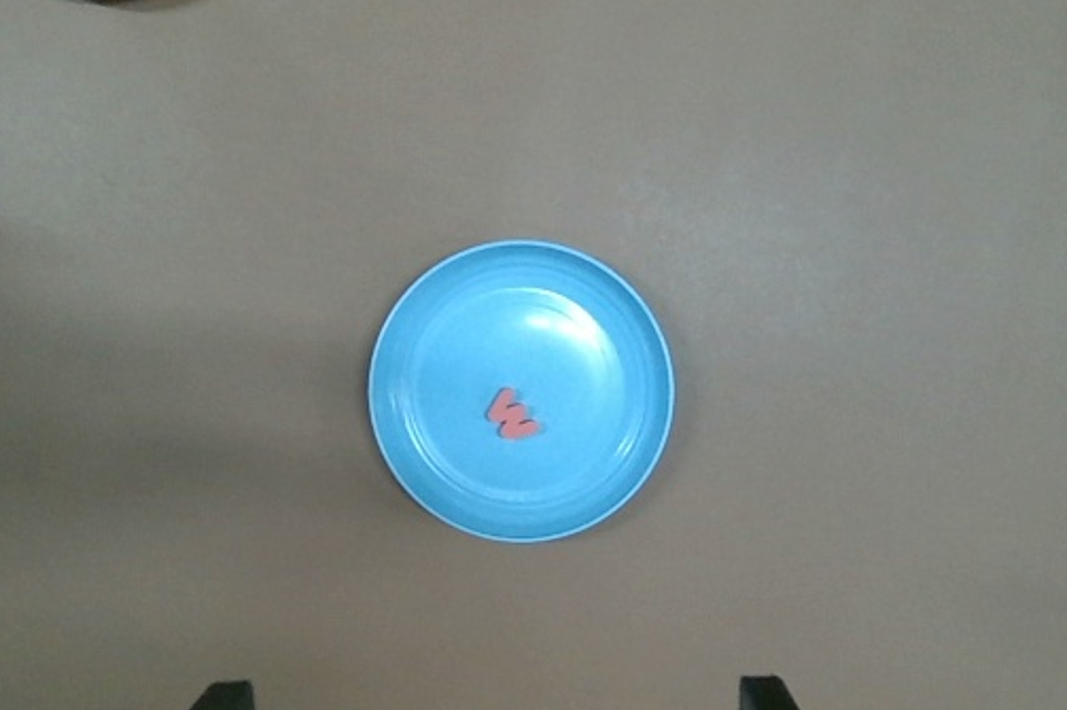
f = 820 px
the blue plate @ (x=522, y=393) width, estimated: 19.7 cm
